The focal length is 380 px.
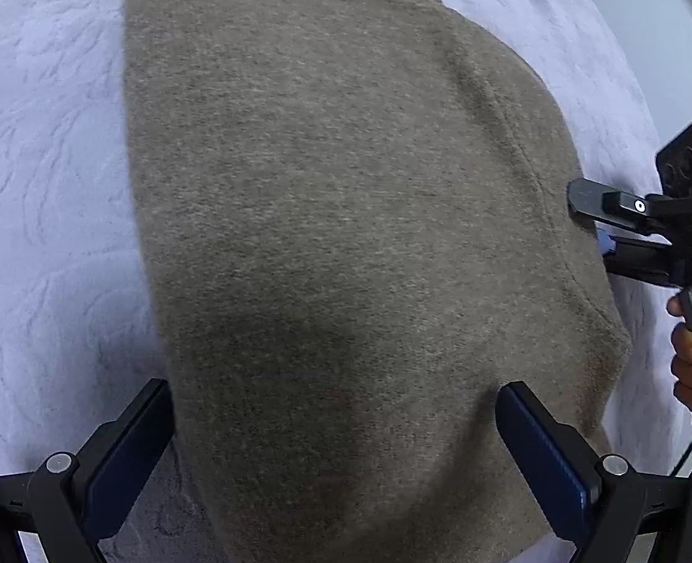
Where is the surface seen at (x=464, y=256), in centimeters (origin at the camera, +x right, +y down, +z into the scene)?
(4.1, -0.9, 12.6)

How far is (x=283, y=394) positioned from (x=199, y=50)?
4.19 inches

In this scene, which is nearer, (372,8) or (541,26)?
(372,8)

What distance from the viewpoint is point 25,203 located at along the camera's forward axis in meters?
0.075

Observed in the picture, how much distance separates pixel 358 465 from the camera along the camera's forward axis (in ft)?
0.329

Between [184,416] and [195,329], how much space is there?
23 mm

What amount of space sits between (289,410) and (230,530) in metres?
0.039

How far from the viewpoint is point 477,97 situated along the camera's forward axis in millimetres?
141

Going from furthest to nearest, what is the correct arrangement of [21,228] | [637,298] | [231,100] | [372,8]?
[637,298] > [372,8] > [231,100] > [21,228]

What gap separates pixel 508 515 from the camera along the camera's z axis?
0.396 ft

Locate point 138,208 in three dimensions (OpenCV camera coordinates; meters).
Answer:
(-0.057, -0.020, 0.092)

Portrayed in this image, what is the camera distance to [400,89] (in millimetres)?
128

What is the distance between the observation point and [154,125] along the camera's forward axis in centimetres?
9.3

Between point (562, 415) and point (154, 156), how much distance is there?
0.179 metres

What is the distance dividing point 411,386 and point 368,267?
0.038 m

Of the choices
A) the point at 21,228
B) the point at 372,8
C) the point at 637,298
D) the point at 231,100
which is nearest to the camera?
the point at 21,228

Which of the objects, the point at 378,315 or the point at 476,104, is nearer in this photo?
the point at 378,315

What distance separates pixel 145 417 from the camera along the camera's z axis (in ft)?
0.251

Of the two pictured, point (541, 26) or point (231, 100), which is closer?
point (231, 100)

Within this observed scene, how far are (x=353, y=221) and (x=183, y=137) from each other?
0.055 meters

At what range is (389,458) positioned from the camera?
0.344 feet

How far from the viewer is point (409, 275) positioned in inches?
4.53

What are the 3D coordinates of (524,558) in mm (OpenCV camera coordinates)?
(88, 135, 133)
